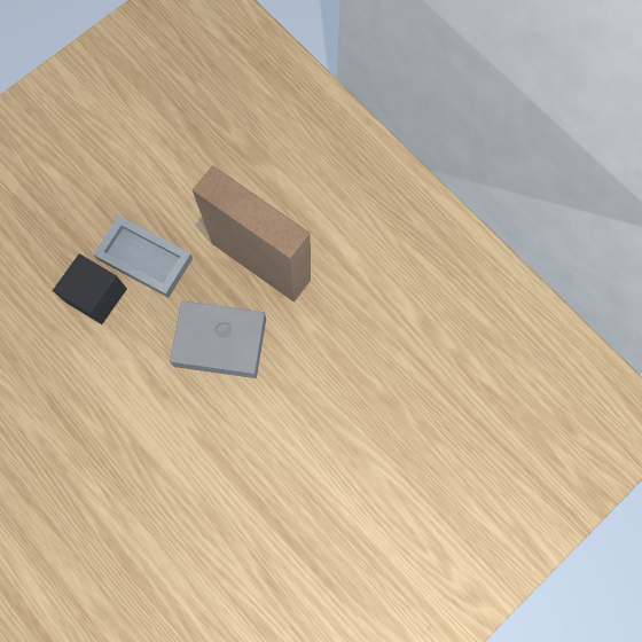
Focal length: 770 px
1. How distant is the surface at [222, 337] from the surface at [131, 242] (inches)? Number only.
5.5
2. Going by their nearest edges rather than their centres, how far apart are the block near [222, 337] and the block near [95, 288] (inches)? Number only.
2.4
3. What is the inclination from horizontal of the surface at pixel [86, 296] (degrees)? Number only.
0
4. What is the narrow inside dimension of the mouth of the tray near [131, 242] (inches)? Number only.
1.2
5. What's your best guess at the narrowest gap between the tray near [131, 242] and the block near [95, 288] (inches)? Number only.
0.4
